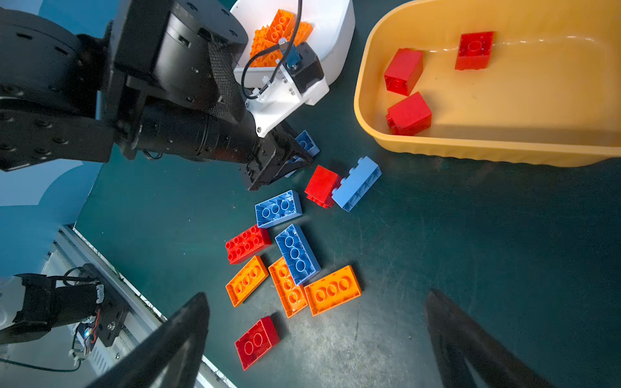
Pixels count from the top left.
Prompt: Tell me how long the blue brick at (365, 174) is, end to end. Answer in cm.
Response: around 6.3 centimeters

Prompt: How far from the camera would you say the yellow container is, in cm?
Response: Around 23.5 centimeters.

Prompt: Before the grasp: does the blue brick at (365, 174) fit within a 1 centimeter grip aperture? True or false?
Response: False.

